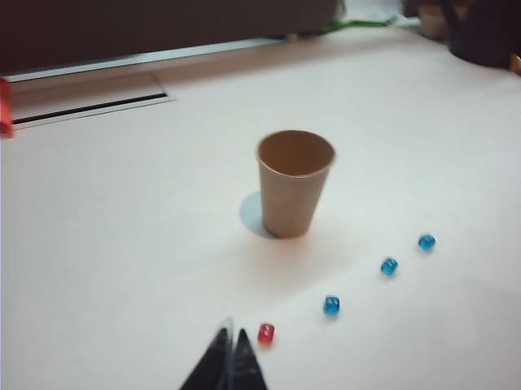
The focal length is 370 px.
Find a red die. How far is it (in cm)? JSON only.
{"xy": [267, 333], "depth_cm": 28.7}
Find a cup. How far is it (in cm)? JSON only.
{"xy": [295, 182], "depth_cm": 31.0}
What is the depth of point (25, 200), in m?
0.397
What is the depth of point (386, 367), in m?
0.284
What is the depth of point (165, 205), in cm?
40.4
